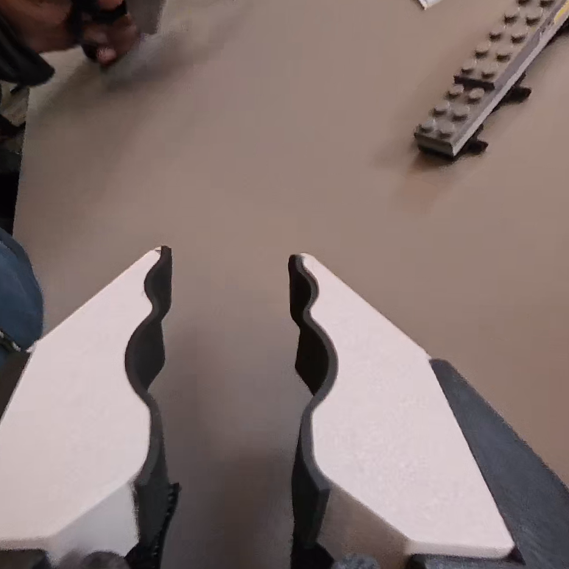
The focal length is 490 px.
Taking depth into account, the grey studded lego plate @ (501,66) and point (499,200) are 0.049m apart.
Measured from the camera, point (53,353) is 0.089m away.
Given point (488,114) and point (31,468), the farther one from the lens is point (488,114).
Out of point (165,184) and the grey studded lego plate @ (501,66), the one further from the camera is point (165,184).
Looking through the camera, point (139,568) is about 0.159m away.
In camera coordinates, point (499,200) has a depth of 0.174m.
